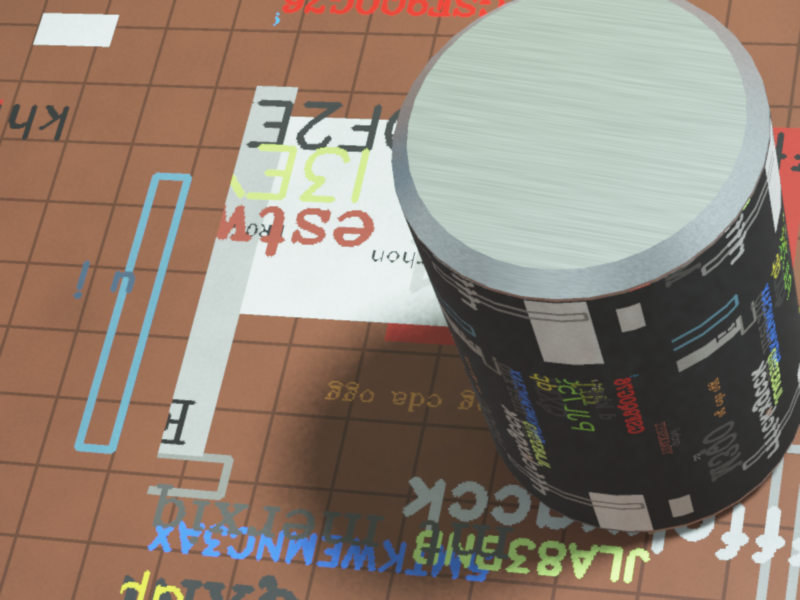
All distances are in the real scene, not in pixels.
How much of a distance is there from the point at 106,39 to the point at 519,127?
212 mm

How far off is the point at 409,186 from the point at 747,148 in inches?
2.56

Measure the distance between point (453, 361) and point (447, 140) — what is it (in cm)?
11.3

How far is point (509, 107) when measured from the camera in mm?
456

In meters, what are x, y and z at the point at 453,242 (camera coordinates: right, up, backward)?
(0.010, 0.011, -0.443)

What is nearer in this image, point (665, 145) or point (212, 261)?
point (665, 145)

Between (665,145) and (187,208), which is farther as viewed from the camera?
(187,208)

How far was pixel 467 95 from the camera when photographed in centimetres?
45.9

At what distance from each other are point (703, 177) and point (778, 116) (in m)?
0.143

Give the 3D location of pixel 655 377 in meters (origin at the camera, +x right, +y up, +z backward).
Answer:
(0.050, -0.015, -0.462)

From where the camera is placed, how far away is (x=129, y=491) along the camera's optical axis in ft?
1.834

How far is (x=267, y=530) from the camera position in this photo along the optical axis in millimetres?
546

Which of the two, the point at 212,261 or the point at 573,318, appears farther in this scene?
the point at 212,261

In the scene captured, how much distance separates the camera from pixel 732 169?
17.21 inches

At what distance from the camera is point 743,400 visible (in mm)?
486

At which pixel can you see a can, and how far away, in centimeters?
(609, 253), 43.3 centimeters

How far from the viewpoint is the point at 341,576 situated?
0.535 metres

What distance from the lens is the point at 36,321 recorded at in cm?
59.1
